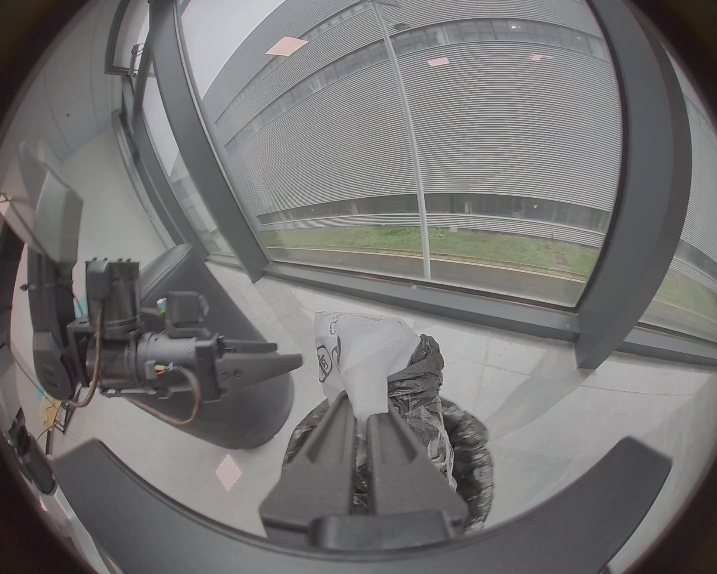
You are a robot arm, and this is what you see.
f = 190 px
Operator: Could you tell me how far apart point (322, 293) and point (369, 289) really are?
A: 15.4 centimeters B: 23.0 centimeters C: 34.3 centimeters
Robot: B
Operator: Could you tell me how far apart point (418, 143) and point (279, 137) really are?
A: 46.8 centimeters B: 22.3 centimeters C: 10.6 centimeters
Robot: A
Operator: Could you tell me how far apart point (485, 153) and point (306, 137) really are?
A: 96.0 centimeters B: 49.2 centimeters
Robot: B
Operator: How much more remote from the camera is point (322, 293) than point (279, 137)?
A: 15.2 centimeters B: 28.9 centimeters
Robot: B
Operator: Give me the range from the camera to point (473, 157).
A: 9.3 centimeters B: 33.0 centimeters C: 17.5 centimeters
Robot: B
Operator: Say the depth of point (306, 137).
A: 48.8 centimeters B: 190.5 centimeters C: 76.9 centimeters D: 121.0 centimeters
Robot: A
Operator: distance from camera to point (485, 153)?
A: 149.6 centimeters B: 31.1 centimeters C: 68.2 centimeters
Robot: B
